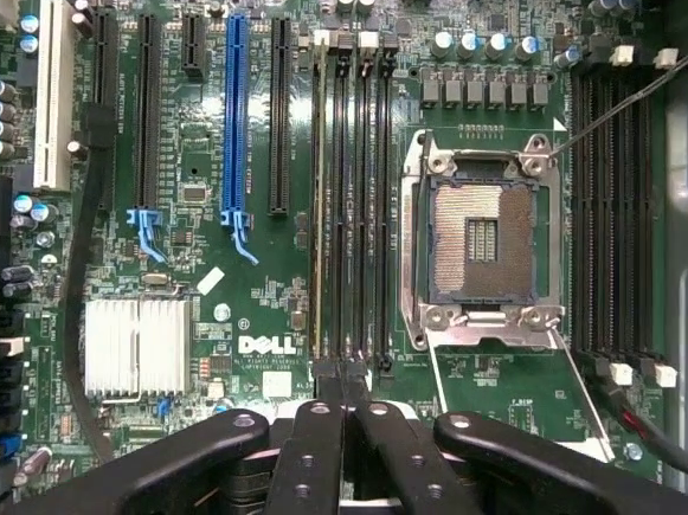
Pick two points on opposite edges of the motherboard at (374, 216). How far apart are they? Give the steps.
Real size ≈ 30.2 cm
Endpoints: (11, 222), (661, 213)
Size in the image = √((661 − 11)² + (222 − 213)²) = 650 px
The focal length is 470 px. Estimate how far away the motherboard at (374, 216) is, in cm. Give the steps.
Depth = focal length × real size / size in the image = 470 × 30.2 / 650 = 21.8 cm
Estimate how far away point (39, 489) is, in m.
0.213
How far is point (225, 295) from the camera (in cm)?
21.7
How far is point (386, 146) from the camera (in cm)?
21.8
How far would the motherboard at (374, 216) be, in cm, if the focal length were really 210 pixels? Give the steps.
Depth = focal length × real size / size in the image = 210 × 30.2 / 650 = 9.8 cm
